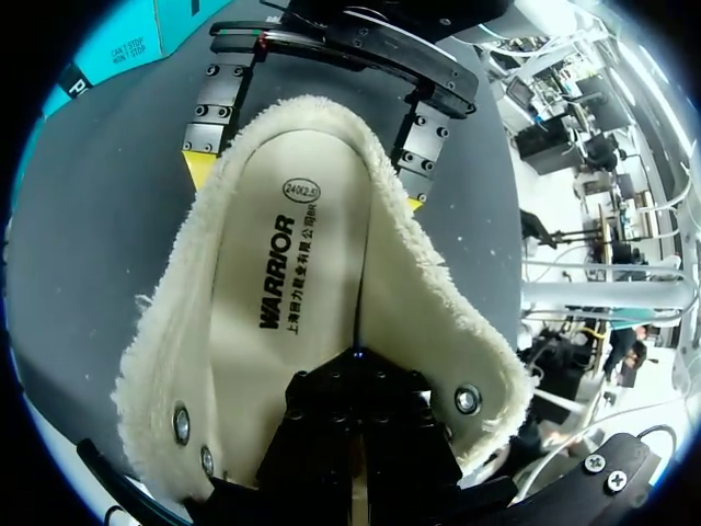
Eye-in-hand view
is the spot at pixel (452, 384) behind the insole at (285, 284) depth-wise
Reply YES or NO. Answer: NO
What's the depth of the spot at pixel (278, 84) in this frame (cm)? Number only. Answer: 12.2
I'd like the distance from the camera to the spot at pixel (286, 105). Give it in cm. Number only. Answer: 7.8
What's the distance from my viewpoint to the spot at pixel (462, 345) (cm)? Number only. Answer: 6.6
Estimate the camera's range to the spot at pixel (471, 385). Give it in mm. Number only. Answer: 61
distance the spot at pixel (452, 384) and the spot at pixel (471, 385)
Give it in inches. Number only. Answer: 0.3
